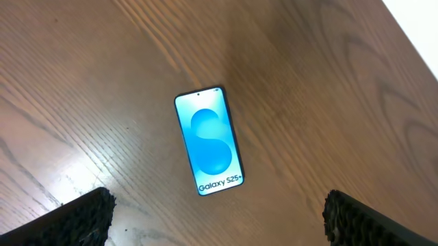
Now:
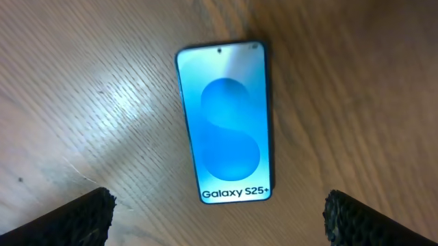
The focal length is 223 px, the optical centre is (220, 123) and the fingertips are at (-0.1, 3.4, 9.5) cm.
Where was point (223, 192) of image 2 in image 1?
[212, 184]
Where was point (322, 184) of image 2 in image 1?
[274, 169]
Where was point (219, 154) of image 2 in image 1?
[206, 157]
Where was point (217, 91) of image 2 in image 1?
[201, 117]
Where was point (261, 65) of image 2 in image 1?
[221, 99]
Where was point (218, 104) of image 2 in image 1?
[202, 125]
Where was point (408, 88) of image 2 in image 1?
[301, 102]
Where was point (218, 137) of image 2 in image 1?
[204, 145]
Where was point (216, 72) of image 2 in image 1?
[198, 106]
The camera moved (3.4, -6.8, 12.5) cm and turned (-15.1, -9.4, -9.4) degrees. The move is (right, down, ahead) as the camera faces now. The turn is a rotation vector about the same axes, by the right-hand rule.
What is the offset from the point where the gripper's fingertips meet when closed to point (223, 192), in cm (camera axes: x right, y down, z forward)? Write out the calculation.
Match in image 1: (212, 184)
Lens distortion: small
Corrected for the turn = (212, 184) rotated by (15.1, 9.4, 9.4) degrees = (244, 125)
Parallax in y = 125 − 192 = -67 px
Pixels from centre = 125 − 123 = 2 px
Depth = (focal length × move down − pixels from centre × move ahead) ÷ parallax = (223 × (-6.8) − 2 × 12.5) ÷ (-67) = (-1516.4 − 25) ÷ (-67) = -1541.4 ÷ (-67) = 23.0 cm
Right of the camera = (x − centre x) × depth ÷ focal length = (223 − 220) × 23.0 ÷ 223 = 0.3 cm
Down from the camera = (y − centre y) × depth ÷ focal length = (192 − 123) × 23.0 ÷ 223 = 7.1 cm
Offset = (right, down, depth) − fingertips = (0.3, 7.1, 23.0) − (-0.1, 3.4, 9.5) = (0.4, 3.7, 13.5) cm
Between the fingers? no
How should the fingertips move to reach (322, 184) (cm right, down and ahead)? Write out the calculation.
Match in image 1: (274, 169)
Lens distortion: small
Corrected for the turn = (274, 169) rotated by (15.1, 9.4, 9.4) degrees = (309, 122)
Parallax in y = 122 − 184 = -62 px
Pixels from centre = 122 − 123 = -1 px
Depth = (focal length × move down − pixels from centre × move ahead) ÷ parallax = (223 × (-6.8) − (-1) × 12.5) ÷ (-62) = (-1516.4 − (-12.5)) ÷ (-62) = -1503.9 ÷ (-62) = 24.3 cm
Right of the camera = (x − centre x) × depth ÷ focal length = (322 − 220) × 24.3 ÷ 223 = 11.1 cm
Down from the camera = (y − centre y) × depth ÷ focal length = (184 − 123) × 24.3 ÷ 223 = 6.6 cm
Offset = (right, down, depth) − fingertips = (11.1, 6.6, 24.3) − (-0.1, 3.4, 9.5) = (11.2, 3.2, 14.8) cm
Between the fingers? no
